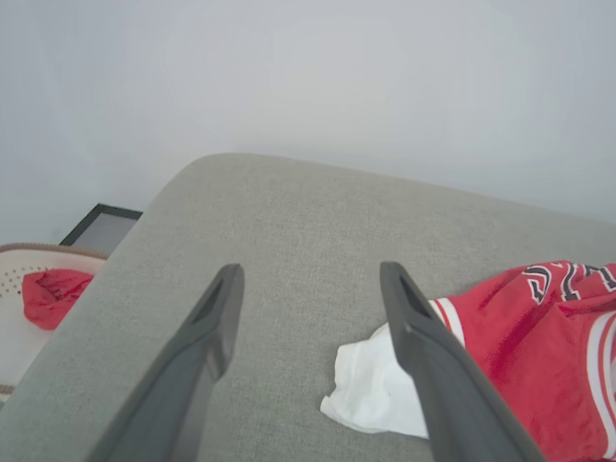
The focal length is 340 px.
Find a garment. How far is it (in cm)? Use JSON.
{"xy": [55, 287], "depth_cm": 58.0}
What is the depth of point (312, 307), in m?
0.317
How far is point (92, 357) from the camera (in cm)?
27.5
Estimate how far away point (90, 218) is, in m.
0.845
